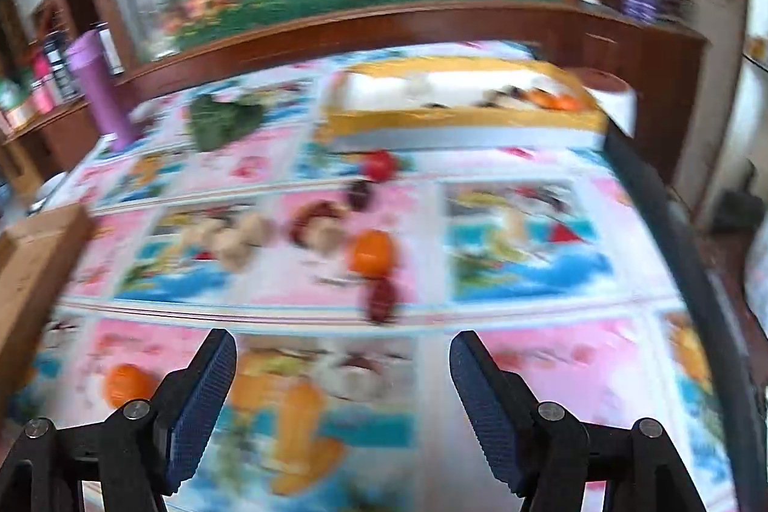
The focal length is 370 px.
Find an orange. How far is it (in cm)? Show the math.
Position in the image: (372, 253)
Edge pixels: (372, 229), (372, 278)
Size in pixels = 278 - 229 = 49 px
Real size: about 3.3 cm
Distance from the camera = focal length * real size / size in pixels = 370 * 3.3 / 49 = 24.9 cm
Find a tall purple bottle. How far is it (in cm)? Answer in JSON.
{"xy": [85, 56], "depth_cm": 45.2}
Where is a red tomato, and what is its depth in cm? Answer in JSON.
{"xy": [378, 164], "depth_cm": 32.4}
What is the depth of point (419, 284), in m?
0.249
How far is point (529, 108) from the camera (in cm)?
33.8
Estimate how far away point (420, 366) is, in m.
0.205
